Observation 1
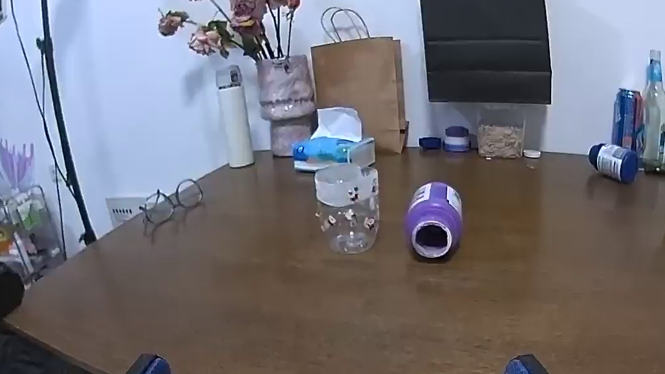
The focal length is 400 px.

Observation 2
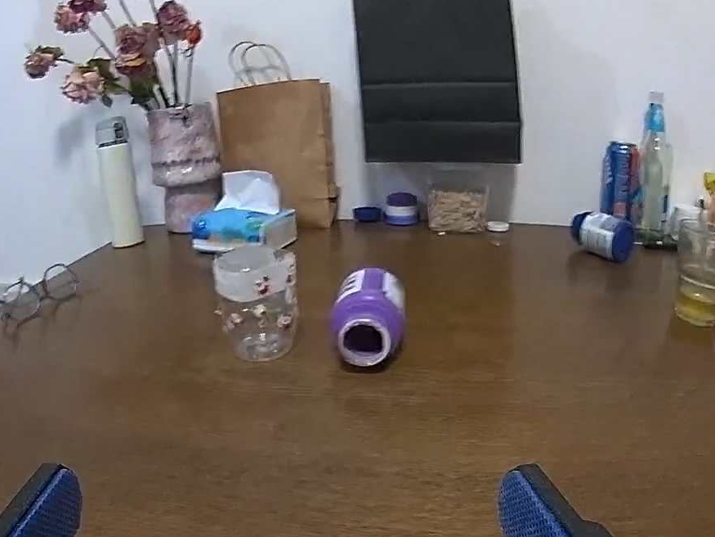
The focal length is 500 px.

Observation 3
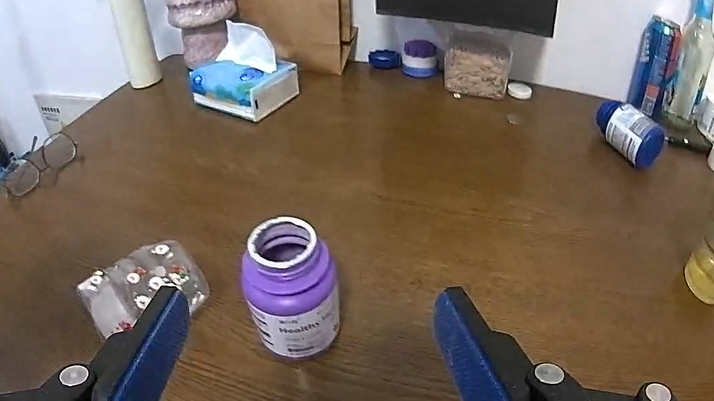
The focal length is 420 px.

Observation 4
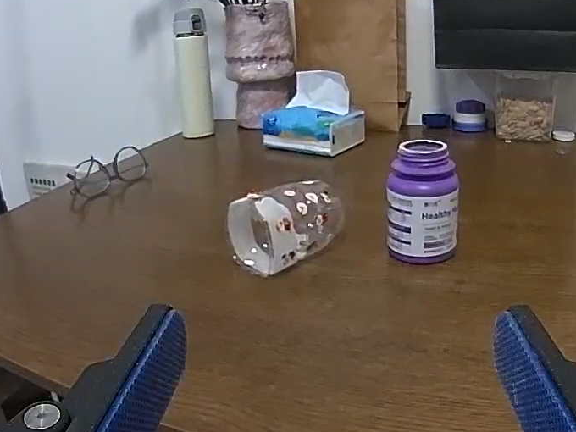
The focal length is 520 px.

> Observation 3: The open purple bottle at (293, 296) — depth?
24.6cm
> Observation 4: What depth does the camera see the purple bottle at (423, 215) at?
43.2cm
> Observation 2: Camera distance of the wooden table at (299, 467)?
31.9cm
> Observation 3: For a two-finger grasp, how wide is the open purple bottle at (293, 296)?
6.0cm
